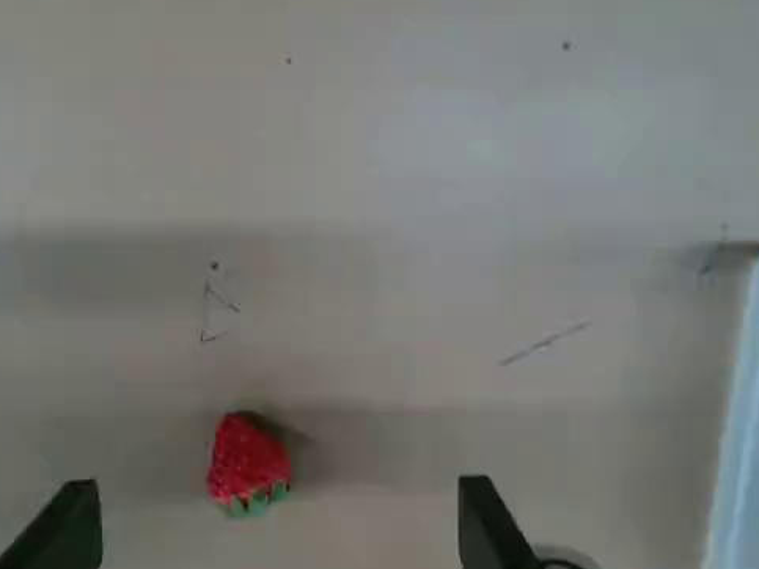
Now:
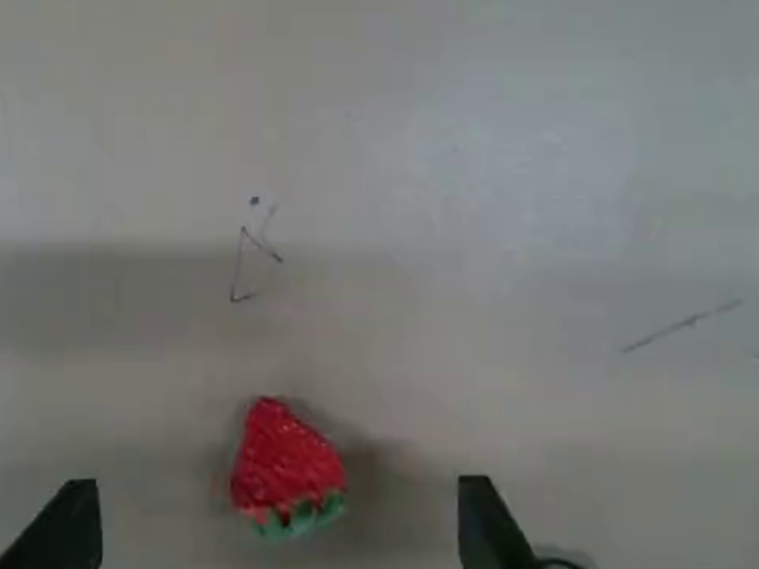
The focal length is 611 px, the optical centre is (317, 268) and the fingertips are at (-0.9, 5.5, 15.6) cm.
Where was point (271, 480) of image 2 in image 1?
[234, 476]
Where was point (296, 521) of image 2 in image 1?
[252, 504]
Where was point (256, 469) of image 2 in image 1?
[223, 468]
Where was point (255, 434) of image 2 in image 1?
[222, 442]
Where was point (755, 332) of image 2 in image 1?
[599, 347]
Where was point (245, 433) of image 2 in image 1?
[215, 441]
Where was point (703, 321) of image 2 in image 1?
[559, 341]
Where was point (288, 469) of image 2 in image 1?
[247, 467]
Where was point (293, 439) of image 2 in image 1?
[251, 445]
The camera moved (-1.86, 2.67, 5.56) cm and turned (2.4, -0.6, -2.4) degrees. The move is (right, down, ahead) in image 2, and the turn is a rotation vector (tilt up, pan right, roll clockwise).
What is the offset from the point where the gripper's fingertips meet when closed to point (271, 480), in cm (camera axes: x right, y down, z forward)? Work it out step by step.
Same point in image 1: (234, 476)
Lens distortion: small
Corrected for the turn = (234, 476) rotated by (-2.4, 0.6, 2.4) degrees = (230, 501)
Disparity in x = 230 - 271 = -41 px
Pixels from centre = 230 - 317 = -87 px
Depth = (focal length × move right - pixels from centre × move ahead) / disparity = (611 × (-1.86) - (-87) × 5.56) / (-41) = (-1136.46 - (-483.72)) / (-41) = -652.74 / (-41) = 15.9 cm
Right of the camera = (x - centre x) × depth / focal length = (271 - 317) × 15.9 / 611 = -1.2 cm
Down from the camera = (y - centre y) × depth / focal length = (480 - 268) × 15.9 / 611 = 5.5 cm
Offset = (right, down, depth) - fingertips = (-1.2, 5.5, 15.9) - (-0.9, 5.5, 15.6) = (-0.3, 0.0, 0.3) cm
Between the fingers? yes
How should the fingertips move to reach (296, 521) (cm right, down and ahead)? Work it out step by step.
Same point in image 1: (252, 504)
Lens distortion: small
Corrected for the turn = (252, 504) rotated by (-2.4, 0.6, 2.4) degrees = (247, 531)
Disparity in x = 247 - 296 = -49 px
Pixels from centre = 247 - 317 = -70 px
Depth = (focal length × move right - pixels from centre × move ahead) / disparity = (611 × (-1.86) - (-70) × 5.56) / (-49) = (-1136.46 - (-389.2)) / (-49) = -747.26 / (-49) = 15.3 cm
Right of the camera = (x - centre x) × depth / focal length = (296 - 317) × 15.3 / 611 = -0.5 cm
Down from the camera = (y - centre y) × depth / focal length = (521 - 268) × 15.3 / 611 = 6.3 cm
Offset = (right, down, depth) - fingertips = (-0.5, 6.3, 15.3) - (-0.9, 5.5, 15.6) = (0.4, 0.8, -0.3) cm
Between the fingers? yes
